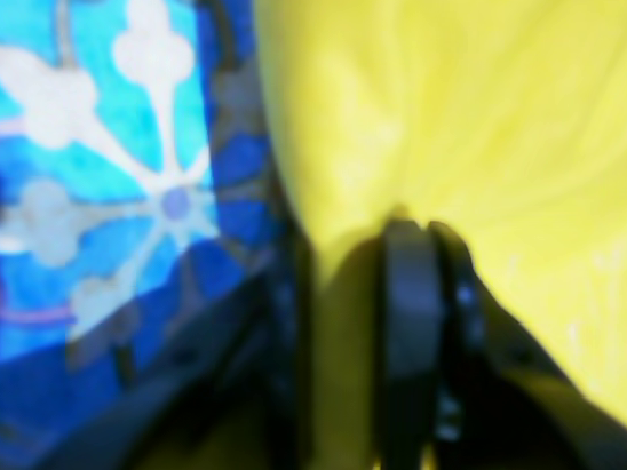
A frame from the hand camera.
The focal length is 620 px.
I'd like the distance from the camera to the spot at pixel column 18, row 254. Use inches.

Approx. 3.8 inches

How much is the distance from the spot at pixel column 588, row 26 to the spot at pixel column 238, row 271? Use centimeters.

Approx. 9.6 centimeters

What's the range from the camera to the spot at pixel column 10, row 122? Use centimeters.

Approx. 9.3 centimeters

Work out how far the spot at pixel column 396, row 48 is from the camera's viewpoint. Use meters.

Approx. 0.112 meters

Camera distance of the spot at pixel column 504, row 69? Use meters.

Approx. 0.130 meters

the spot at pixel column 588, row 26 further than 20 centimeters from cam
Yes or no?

No

